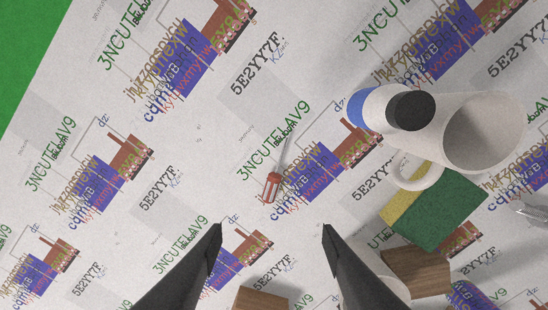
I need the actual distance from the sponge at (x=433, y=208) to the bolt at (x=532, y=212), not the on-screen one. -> 13.9 cm
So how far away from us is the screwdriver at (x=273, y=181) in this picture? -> 25.0 cm
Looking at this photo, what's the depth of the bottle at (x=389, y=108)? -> 15.4 cm
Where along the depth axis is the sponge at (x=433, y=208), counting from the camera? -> 23.5 cm
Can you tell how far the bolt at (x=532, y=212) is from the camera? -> 25.0 cm
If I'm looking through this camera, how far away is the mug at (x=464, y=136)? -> 20.2 cm
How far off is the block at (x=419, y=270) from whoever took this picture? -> 25.1 cm
